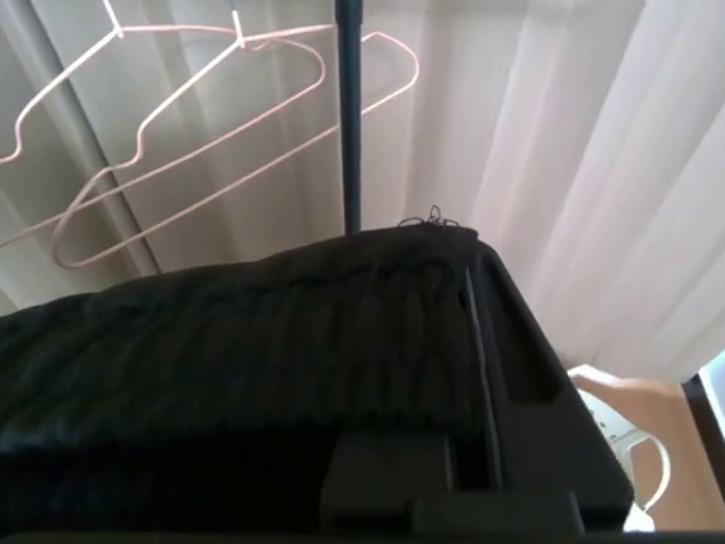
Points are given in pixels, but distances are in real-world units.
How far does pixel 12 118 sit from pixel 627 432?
4.219ft

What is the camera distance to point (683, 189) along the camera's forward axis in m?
0.831

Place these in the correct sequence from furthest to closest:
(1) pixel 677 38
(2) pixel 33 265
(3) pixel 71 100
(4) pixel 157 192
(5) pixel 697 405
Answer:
(5) pixel 697 405
(2) pixel 33 265
(4) pixel 157 192
(3) pixel 71 100
(1) pixel 677 38

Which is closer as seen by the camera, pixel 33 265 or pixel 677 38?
pixel 677 38

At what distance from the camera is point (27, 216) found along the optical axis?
0.972 meters

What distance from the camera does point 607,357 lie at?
52.27 inches

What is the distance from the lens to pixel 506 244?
985mm

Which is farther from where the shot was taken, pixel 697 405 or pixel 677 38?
pixel 697 405

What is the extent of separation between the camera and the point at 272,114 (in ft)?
2.635

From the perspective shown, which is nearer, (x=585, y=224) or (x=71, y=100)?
(x=71, y=100)

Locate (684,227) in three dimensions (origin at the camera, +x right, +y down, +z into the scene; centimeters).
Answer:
(63.2, -8.8, 90.6)

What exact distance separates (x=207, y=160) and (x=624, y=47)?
2.180 feet

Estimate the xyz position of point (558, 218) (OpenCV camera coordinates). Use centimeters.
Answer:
(37.6, -10.3, 91.5)

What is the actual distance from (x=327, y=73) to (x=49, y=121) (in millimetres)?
437

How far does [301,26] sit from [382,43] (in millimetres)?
112

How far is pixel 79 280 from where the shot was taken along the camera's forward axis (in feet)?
3.671

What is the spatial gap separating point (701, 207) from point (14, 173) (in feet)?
4.045

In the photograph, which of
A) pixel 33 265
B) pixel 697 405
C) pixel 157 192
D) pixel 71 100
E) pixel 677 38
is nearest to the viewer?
pixel 677 38

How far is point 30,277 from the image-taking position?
1.136m

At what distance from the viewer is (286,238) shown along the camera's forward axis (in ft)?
3.347

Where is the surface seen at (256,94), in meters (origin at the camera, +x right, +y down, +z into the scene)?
(-0.161, -0.273, 0.774)

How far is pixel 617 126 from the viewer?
0.746 m

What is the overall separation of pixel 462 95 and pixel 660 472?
2.817ft
